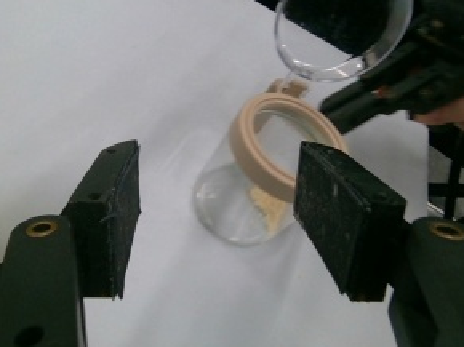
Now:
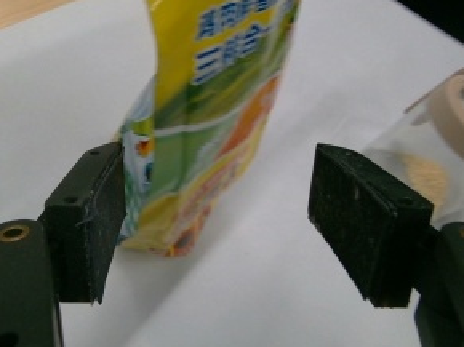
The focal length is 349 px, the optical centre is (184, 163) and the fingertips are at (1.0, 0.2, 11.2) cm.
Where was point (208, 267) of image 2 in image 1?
out of view
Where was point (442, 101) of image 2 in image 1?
[237, 128]
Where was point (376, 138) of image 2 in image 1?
[210, 158]
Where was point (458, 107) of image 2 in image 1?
[248, 135]
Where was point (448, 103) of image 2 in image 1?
[241, 130]
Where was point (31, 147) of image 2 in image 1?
out of view
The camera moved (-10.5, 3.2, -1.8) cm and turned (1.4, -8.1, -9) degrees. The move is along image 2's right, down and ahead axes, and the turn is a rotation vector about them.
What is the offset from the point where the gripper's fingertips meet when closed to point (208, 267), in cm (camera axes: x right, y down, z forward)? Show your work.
Same point in image 1: out of view, so can't triangulate
Depth ≈ 21.5 cm
Right of the camera = (x - centre x) * depth / focal length = (208 - 184) * 21.5 / 349 = 1.5 cm
Down from the camera = (y - centre y) * depth / focal length = (267 - 163) * 21.5 / 349 = 6.4 cm
From the fingertips = (right, down, depth) - fingertips = (1.5, 6.4, 21.5) - (1.0, 0.2, 11.2) = (0.5, 6.2, 10.3) cm
Between the fingers? no
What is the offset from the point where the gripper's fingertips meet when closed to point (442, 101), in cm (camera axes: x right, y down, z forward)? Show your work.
Same point in image 1: (237, 128)
Lens distortion: small
With the camera's turn undone = (237, 128) rotated by (-1.4, 8.1, 9) degrees = (293, 148)
Parallax in x = 293 - 442 = -149 px
Pixels from centre = 293 - 184 = 109 px
Depth = (focal length * move right - pixels from centre * move ahead) / parallax = (349 * (-10.5) - 109 * (-1.8)) / (-149) = (-3664.5 - (-196.2)) / (-149) = -3468.3 / (-149) = 23.3 cm
Right of the camera ≈ 17.5 cm
Down from the camera ≈ -4.2 cm
From the fingertips = (right, down, depth) - fingertips = (17.5, -4.2, 23.3) - (1.0, 0.2, 11.2) = (16.5, -4.4, 12.1) cm
Between the fingers? no
